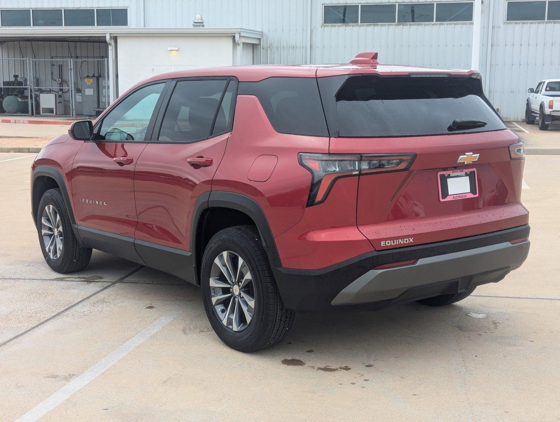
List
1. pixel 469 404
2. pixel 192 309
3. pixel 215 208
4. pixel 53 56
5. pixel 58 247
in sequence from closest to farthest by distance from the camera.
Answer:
1. pixel 469 404
2. pixel 215 208
3. pixel 192 309
4. pixel 58 247
5. pixel 53 56

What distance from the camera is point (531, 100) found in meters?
24.5

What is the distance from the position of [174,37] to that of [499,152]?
2208 cm

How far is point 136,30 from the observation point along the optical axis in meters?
24.7

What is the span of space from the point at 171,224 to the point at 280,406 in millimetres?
1644

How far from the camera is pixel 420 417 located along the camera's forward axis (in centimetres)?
331

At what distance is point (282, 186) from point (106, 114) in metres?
2.32

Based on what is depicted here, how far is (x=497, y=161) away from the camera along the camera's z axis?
4.00 m

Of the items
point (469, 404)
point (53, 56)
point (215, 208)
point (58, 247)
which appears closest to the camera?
point (469, 404)

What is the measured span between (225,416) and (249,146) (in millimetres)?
1549

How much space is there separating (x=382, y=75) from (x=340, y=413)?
1.87m

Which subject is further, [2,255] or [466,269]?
[2,255]

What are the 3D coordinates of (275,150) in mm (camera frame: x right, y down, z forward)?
(-23, -346, 3766)

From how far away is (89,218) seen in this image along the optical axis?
547cm

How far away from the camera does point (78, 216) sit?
561 centimetres

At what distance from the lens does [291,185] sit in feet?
11.9

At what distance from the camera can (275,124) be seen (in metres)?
3.87

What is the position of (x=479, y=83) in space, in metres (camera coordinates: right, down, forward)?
(1.29, -0.83, 4.27)

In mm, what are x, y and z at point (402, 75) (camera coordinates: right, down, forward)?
(715, -791, 3840)

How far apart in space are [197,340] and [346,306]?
1.19m

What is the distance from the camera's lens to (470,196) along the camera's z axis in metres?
3.91

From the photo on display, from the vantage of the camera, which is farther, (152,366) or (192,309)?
(192,309)
